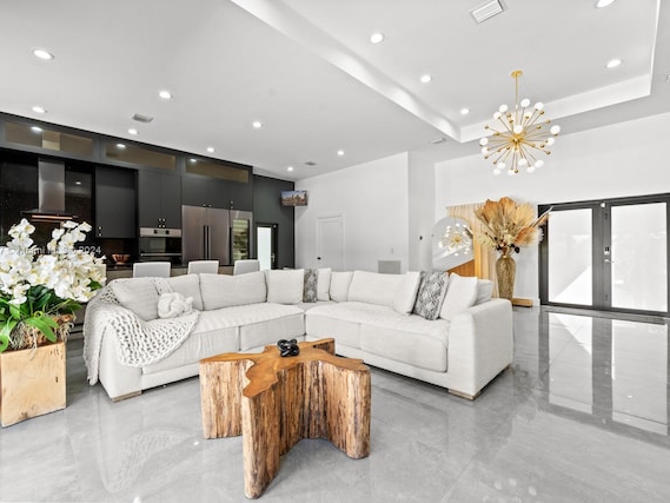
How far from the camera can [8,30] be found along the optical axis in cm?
260

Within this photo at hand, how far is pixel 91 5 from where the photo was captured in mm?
2350

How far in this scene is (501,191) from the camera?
629 cm

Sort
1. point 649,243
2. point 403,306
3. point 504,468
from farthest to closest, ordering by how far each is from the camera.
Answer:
point 649,243
point 403,306
point 504,468

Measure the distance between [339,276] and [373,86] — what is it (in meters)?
2.28

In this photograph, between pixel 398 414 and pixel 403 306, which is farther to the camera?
pixel 403 306

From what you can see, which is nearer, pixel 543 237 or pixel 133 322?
pixel 133 322

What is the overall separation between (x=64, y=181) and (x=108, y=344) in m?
4.05

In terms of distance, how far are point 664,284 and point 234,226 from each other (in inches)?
292

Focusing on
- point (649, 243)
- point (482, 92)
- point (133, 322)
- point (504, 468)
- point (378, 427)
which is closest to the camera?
point (504, 468)

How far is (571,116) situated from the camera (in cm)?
463

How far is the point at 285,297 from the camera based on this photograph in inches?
154

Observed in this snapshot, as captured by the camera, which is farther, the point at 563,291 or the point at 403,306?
the point at 563,291

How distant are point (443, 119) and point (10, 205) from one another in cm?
664

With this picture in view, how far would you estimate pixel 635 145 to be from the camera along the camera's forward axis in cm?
504

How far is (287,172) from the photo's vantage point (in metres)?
7.59

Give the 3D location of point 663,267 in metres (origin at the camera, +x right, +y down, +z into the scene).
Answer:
(4.96, 0.25, 4.97)

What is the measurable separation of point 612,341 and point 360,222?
4.47m

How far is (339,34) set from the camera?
3.09 m

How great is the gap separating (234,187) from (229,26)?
4.40 m

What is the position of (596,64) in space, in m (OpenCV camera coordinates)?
(2.96, -2.13, 3.72)

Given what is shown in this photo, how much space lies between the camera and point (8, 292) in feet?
6.02

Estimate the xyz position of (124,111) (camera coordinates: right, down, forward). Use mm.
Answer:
(-2815, -1870, 4207)
